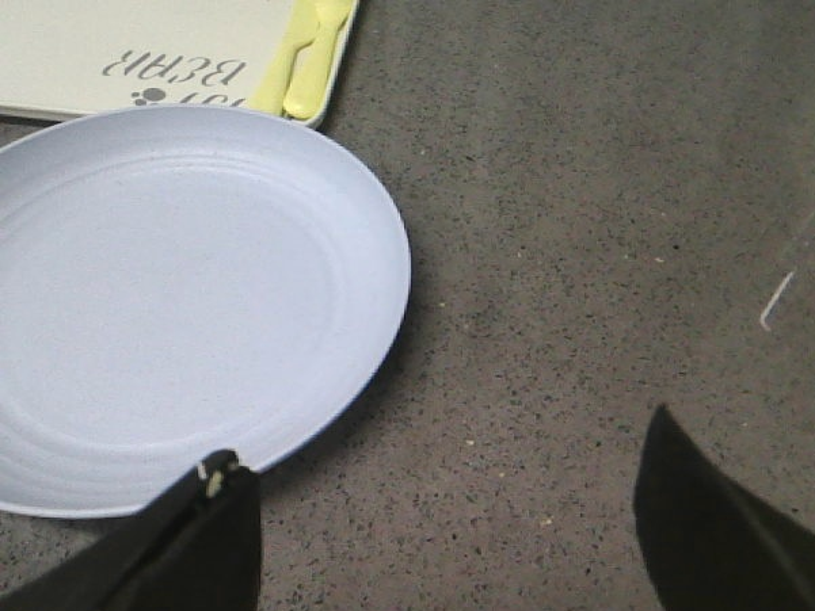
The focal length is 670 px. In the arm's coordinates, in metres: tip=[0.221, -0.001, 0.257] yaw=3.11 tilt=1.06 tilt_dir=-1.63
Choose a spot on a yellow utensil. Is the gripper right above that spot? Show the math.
Yellow utensil: at (313, 77)
Spot straight below the gripper: below the image
Offset right in the image ~ -0.069 m
Offset up in the image ~ 0.328 m
Image right, in the arm's axes = (cos(yaw), sin(yaw)) = (cos(3.11), sin(3.11)) = (-1.000, 0.032)
Image up, in the arm's axes = (-sin(yaw), cos(yaw)) = (-0.032, -1.000)
Move = offset right * image right + offset up * image up = -0.069 * (-1.000, 0.032) + 0.328 * (-0.032, -1.000) = (0.059, -0.330) m
Goal = tip + move = (0.221, -0.001) + (0.059, -0.330) = (0.280, -0.331) m
Length of the move = sqrt(0.059**2 + (-0.330)**2) = 0.335 m
Lined up (within 0.02 m)? 0.335 >= 0.02, so no
